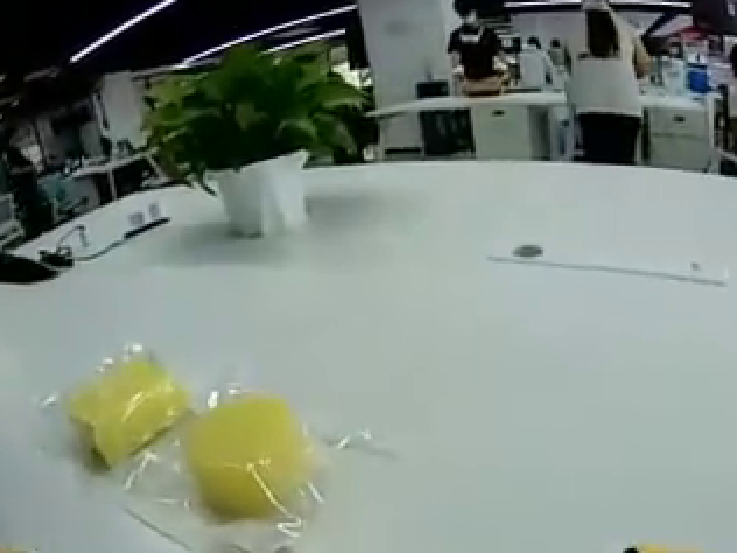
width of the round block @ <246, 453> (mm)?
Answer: 75
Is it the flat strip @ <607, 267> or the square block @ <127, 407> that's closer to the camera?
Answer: square block
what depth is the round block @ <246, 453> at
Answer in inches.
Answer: 11.2
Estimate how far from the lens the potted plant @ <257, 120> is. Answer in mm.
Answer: 685
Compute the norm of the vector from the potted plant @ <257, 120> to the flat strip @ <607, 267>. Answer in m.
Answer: 0.530
